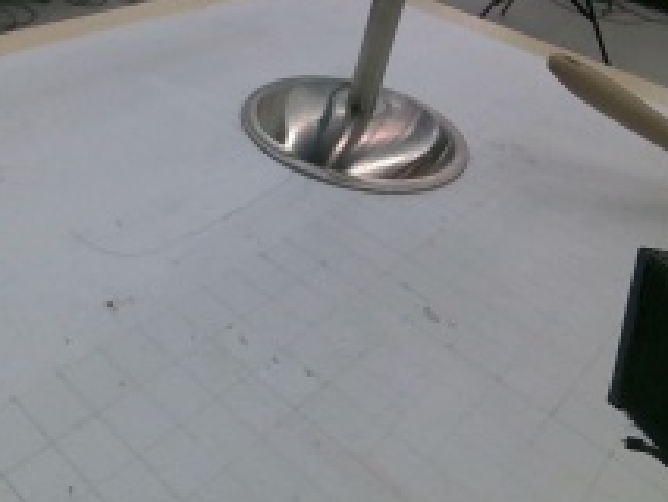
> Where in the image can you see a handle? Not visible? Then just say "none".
(635, 117)
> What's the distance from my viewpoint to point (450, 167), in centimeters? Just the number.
43.8
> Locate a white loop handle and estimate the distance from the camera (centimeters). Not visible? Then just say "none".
none
